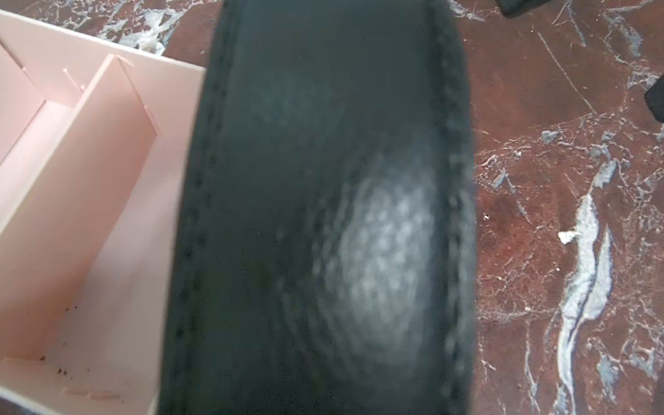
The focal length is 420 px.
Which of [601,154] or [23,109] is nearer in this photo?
[23,109]

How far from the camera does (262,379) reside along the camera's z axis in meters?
0.050

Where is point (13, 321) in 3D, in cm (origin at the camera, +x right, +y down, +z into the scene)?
(-12.1, 4.0, 15.4)

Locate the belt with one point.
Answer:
[326,193]

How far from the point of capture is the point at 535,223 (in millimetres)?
227

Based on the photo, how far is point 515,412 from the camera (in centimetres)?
19.6

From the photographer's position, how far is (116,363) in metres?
0.185

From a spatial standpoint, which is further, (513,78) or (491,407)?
(513,78)

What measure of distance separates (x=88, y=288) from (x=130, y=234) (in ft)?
0.096

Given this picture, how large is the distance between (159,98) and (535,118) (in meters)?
0.208

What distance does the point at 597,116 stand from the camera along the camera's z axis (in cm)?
25.3

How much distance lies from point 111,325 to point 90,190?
0.059 meters

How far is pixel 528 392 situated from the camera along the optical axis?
0.199 meters

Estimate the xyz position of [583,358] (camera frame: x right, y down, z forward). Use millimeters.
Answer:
(109, 60, 206)

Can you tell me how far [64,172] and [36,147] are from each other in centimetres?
8.9

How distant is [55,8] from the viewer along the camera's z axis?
0.817ft

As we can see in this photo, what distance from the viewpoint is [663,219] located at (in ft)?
0.766
